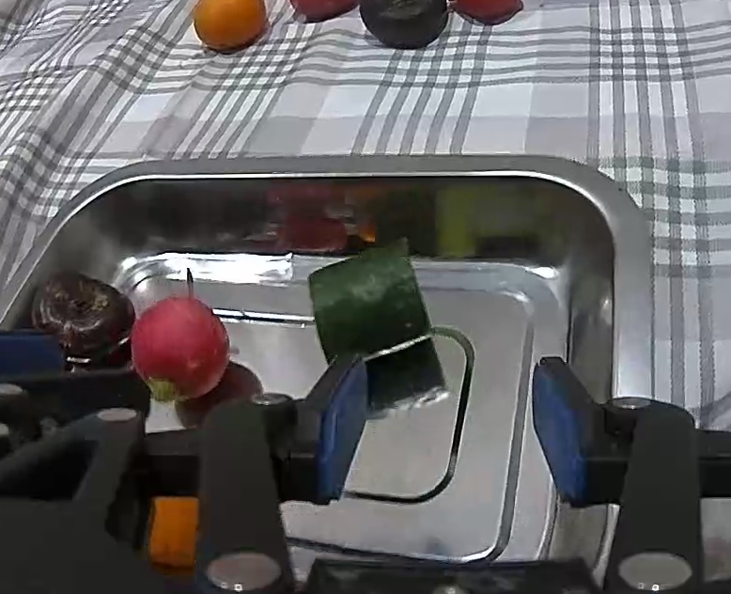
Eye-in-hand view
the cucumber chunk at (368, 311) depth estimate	0.218 meters
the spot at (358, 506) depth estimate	0.228 meters
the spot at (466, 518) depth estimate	0.213 meters
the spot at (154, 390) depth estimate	0.231 meters
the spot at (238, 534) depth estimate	0.068 meters
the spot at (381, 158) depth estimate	0.273 meters
